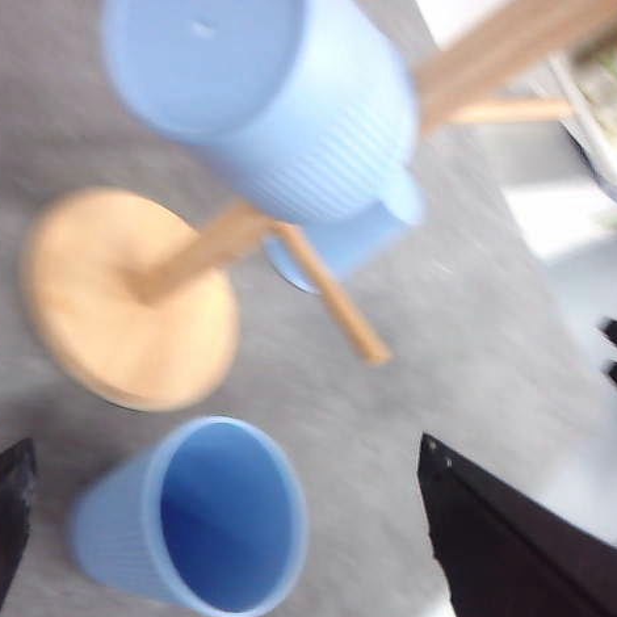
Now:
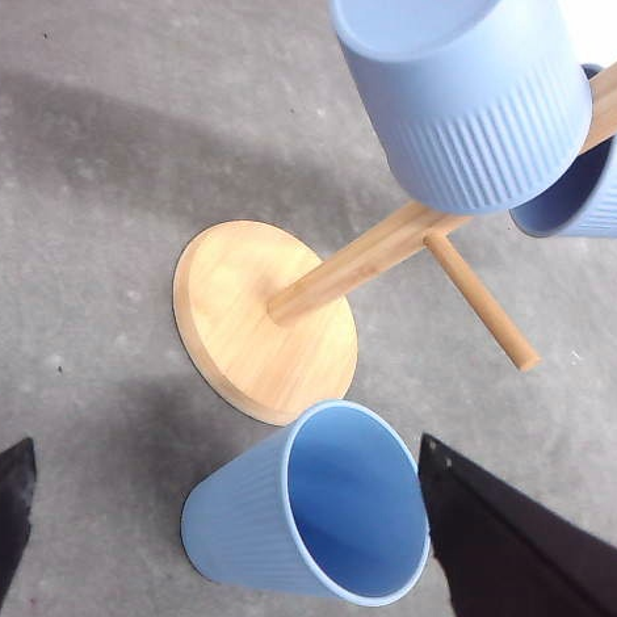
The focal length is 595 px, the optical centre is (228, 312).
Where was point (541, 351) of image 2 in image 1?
[408, 265]
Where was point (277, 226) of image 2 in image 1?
[134, 192]
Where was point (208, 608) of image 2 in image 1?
[111, 615]
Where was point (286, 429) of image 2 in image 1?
[160, 461]
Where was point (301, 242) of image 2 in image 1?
[164, 208]
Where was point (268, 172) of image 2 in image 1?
[116, 125]
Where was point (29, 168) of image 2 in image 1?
out of view
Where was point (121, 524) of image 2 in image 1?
hidden
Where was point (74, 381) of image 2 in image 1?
out of view
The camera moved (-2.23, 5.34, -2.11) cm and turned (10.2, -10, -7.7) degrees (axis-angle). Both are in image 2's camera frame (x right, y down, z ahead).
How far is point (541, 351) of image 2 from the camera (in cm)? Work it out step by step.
In image 1: (408, 265)
Lens distortion: small
With the camera's turn undone = (408, 265) rotated by (-10.2, 10, 7.7) degrees = (528, 406)
Shift in y = 406 - 351 = 55 px
Pixels from centre = 406 - 312 = 94 px
Depth = (focal length · move down - pixels from centre · move ahead) / shift = (595 · 5.34 - 94 · (-2.11)) / 55 = (3177.3 - (-198.34)) / 55 = 3375.64 / 55 = 61.4 cm
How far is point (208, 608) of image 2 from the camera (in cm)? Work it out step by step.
In image 1: (111, 615)
Lens distortion: small
With the camera's turn undone = (111, 615) rotated by (-10.2, 10, 7.7) degrees = (159, 739)
Shift in y = 739 - 608 = 131 px
Pixels from centre = 739 - 312 = 427 px
Depth = (focal length · move down - pixels from centre · move ahead) / shift = (595 · 5.34 - 427 · (-2.11)) / 131 = (3177.3 - (-900.97)) / 131 = 4078.27 / 131 = 31.1 cm
